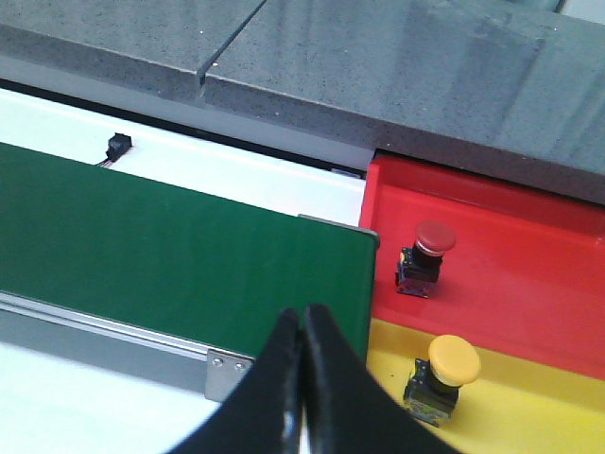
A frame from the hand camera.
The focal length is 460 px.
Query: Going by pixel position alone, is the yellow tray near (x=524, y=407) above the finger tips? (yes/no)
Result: No
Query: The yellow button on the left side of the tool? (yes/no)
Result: No
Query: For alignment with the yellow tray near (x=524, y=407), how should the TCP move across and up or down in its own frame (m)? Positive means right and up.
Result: [0.19, -0.22]
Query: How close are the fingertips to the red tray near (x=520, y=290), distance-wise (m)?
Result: 0.45
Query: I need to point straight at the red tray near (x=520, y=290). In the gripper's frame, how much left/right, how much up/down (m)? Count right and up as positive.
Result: [0.23, -0.18]
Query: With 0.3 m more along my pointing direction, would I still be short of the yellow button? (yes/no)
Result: No
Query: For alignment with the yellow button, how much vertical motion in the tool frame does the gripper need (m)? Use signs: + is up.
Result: -0.14
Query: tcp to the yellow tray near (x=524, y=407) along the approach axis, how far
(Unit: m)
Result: 0.22
